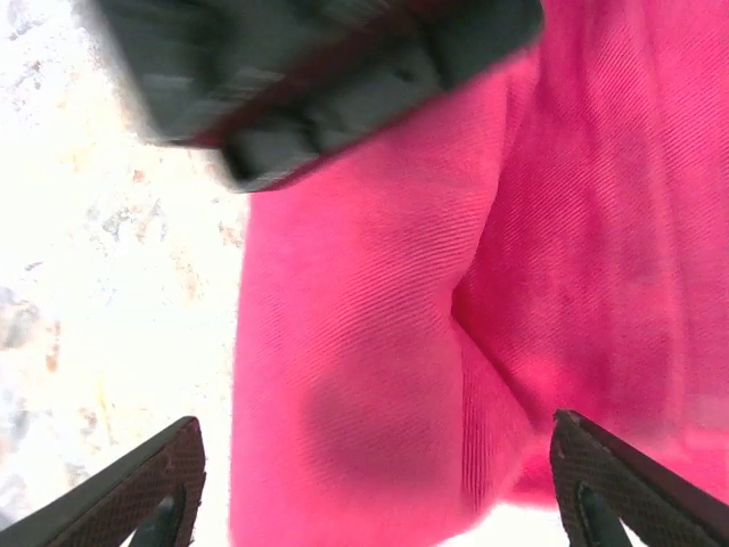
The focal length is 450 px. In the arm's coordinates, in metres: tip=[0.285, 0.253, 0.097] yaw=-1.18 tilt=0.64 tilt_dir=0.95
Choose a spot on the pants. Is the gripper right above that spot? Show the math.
Pants: pixel (386, 376)
Going straight down, the gripper lands at: (412, 413)
Offset right in the picture ≈ -0.006 m
Offset up in the picture ≈ 0.010 m
Picture right, in the arm's axes = (cos(yaw), sin(yaw)) = (cos(-1.18), sin(-1.18)) = (0.381, -0.925)
Picture up, in the arm's axes = (-sin(yaw), cos(yaw)) = (0.925, 0.381)
Move = offset right × picture right + offset up × picture up = -0.006 × (0.381, -0.925) + 0.010 × (0.925, 0.381) = (0.007, 0.009) m
New position = tip + move = (0.285, 0.253) + (0.007, 0.009) = (0.292, 0.262) m
Distance to move = √(0.007² + 0.009²) = 0.011 m
Lined up (within 0.02 m)? 0.011 < 0.02, so yes
